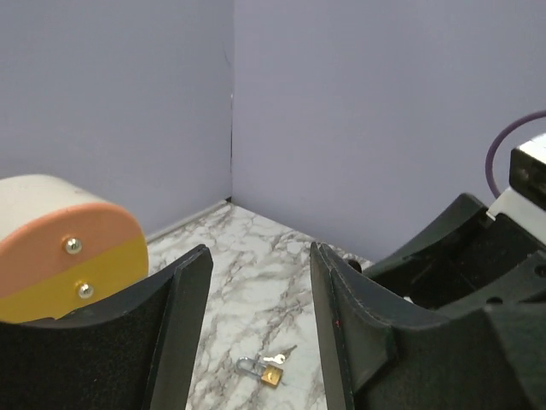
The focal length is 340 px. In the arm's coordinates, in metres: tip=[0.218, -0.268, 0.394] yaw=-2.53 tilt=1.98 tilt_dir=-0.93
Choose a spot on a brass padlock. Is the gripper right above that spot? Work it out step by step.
Brass padlock: pixel (270, 375)
Spot straight below the gripper: below the picture
Gap right in the picture ≈ 0.026 m
Gap up in the picture ≈ 0.218 m
Picture right, in the arm's axes = (cos(yaw), sin(yaw)) = (cos(-2.53), sin(-2.53)) = (-0.819, -0.574)
Picture up, in the arm's axes = (-sin(yaw), cos(yaw)) = (0.574, -0.819)
Move = gap right × picture right + gap up × picture up = 0.026 × (-0.819, -0.574) + 0.218 × (0.574, -0.819) = (0.104, -0.193) m
New position = tip + move = (0.218, -0.268) + (0.104, -0.193) = (0.322, -0.461) m
Distance to move = √(0.104² + (-0.193)²) = 0.219 m
Lined up (within 0.02 m)? 0.219 ≥ 0.02, so no
